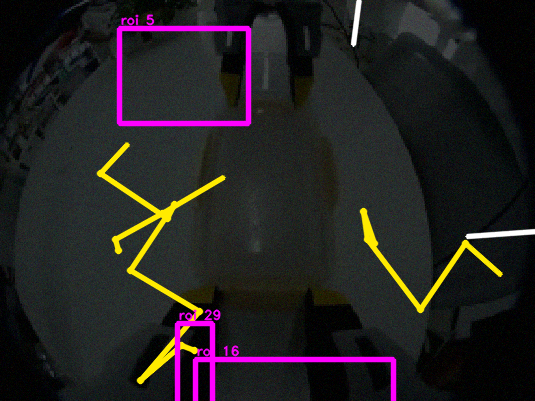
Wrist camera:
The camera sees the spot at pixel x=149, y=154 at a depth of 16.5 centimetres.
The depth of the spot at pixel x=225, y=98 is 19.2 centimetres.
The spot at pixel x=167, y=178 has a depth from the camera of 15.5 centimetres.
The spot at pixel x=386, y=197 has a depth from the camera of 15.2 centimetres.
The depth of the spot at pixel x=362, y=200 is 15.0 centimetres.
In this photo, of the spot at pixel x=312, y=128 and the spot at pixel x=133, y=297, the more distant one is the spot at pixel x=312, y=128.
